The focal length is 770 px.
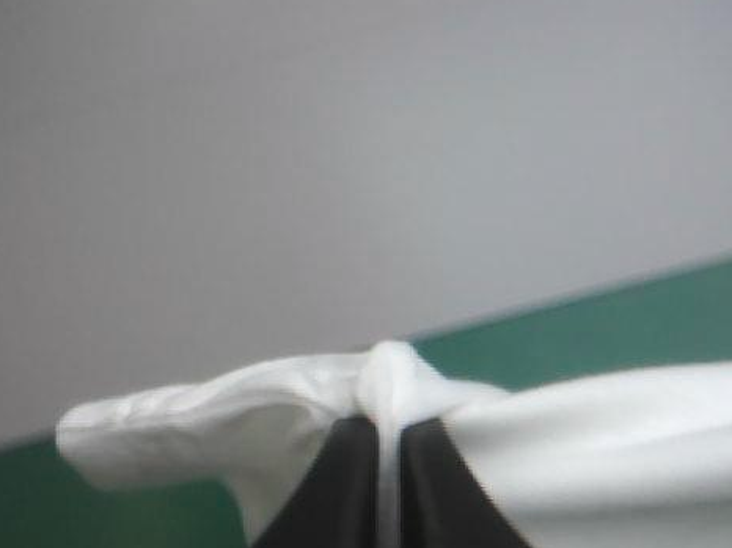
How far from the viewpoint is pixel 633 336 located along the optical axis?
1.634 ft

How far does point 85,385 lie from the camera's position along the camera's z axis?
55.8 cm

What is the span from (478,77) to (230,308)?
0.30 m

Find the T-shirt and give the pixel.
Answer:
(629, 465)

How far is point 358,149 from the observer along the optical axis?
25.94 inches

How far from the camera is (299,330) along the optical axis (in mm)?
552

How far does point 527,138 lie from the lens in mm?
629

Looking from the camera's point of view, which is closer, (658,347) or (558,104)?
(658,347)

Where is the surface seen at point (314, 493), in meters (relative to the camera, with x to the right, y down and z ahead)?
(-0.006, 0.026, 0.092)

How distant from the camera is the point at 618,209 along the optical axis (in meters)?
0.57

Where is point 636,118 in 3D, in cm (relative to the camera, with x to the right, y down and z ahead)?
(21.8, -12.5, 62.0)

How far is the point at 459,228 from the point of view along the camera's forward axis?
0.58 m

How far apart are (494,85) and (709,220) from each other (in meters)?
0.23

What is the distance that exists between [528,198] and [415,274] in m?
0.11

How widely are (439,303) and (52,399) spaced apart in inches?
11.00

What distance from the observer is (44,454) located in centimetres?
52.7
